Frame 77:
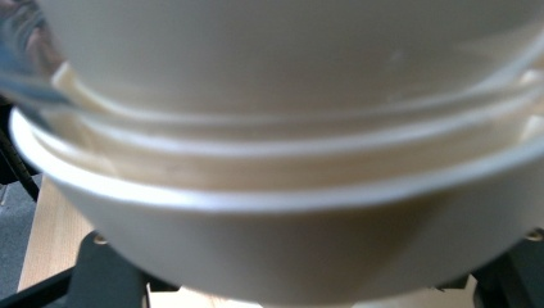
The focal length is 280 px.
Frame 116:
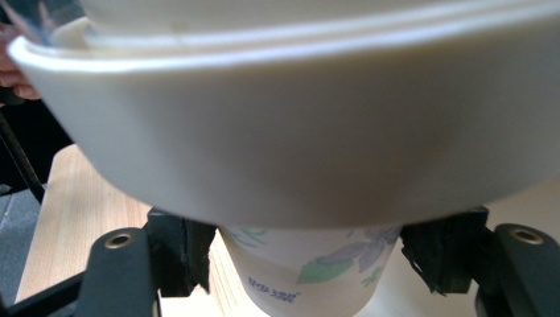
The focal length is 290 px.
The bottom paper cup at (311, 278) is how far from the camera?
about 0.072 m
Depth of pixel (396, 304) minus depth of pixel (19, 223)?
about -1.130 m
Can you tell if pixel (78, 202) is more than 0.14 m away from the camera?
yes
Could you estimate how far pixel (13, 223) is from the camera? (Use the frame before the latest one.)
about 1.242 m
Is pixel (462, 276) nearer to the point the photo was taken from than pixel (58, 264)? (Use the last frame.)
yes
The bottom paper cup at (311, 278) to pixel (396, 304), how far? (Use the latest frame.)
about 0.148 m
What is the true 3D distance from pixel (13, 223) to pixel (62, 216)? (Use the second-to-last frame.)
about 1.359 m
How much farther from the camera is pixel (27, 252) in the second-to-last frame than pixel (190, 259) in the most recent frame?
0.187 m
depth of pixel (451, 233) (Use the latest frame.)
about 0.070 m
